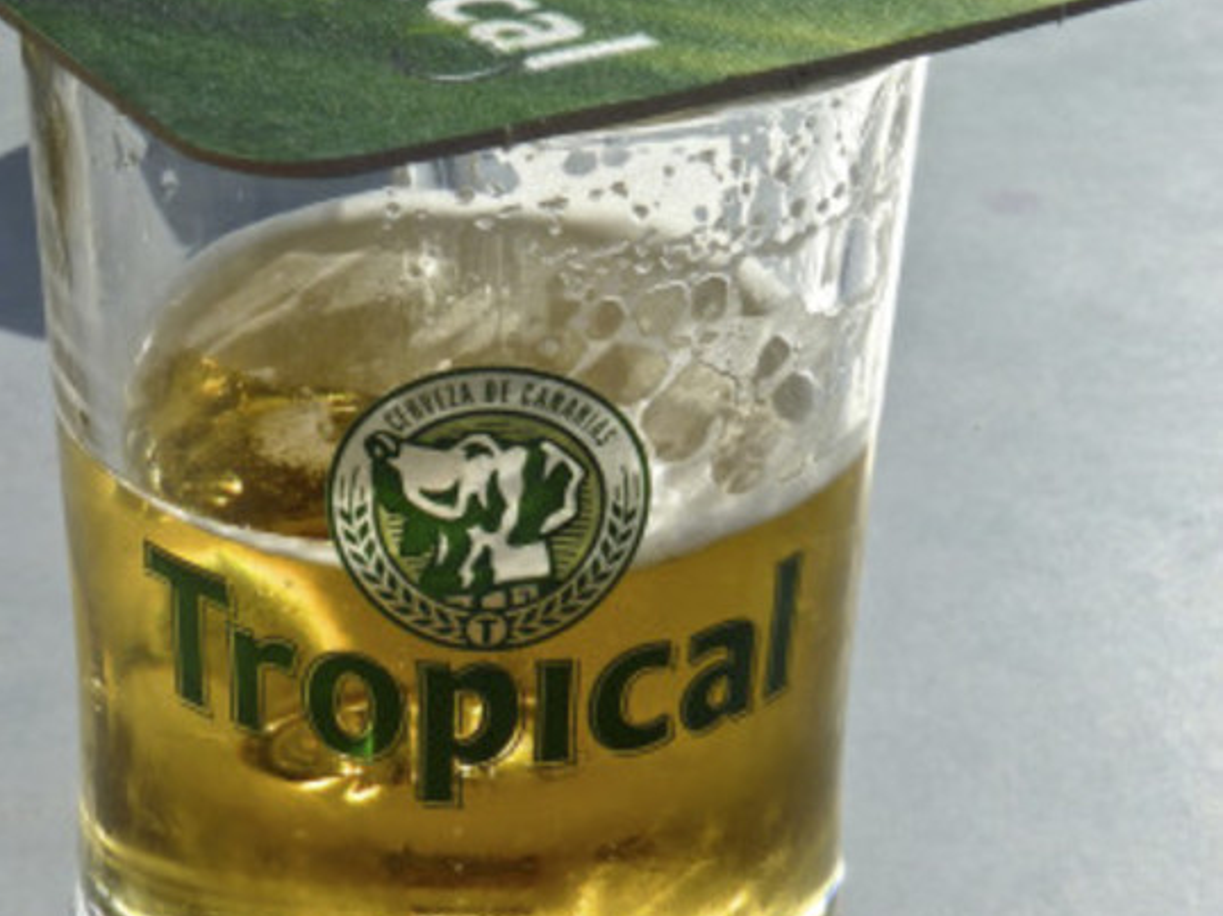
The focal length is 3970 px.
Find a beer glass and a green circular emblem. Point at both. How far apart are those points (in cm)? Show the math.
Beer glass: at (462, 689), depth ≈ 36.2 cm
Green circular emblem: at (487, 505), depth ≈ 35.2 cm
Difference across the image ≈ 1.7 cm
Depth difference = 36.2 - 35.2 = 1.0 cm
Straight-line distance = √(difference across the image² + depth difference²) = √(1.7² + 1.0²) = 2.0 cm
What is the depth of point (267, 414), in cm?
37.7
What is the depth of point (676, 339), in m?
0.37
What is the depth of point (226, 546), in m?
0.37
